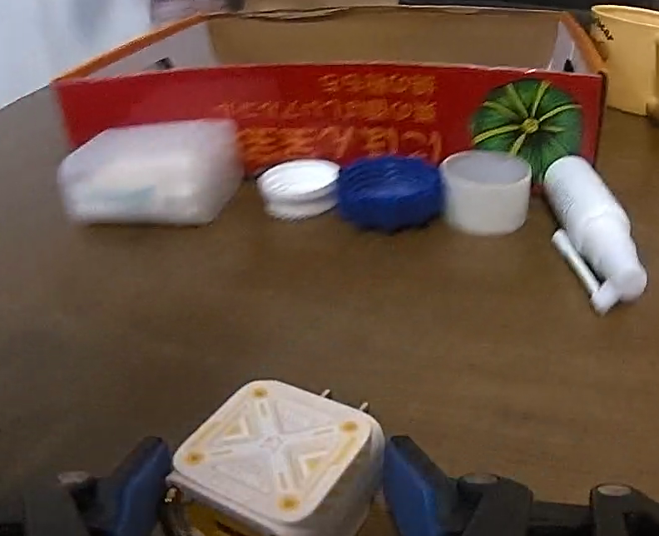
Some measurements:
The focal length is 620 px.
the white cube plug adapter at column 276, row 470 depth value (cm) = 12.3
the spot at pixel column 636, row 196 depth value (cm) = 31.8
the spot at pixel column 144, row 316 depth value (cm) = 25.0
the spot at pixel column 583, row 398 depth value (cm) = 19.3
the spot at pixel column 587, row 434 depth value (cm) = 17.9
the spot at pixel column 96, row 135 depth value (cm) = 37.1
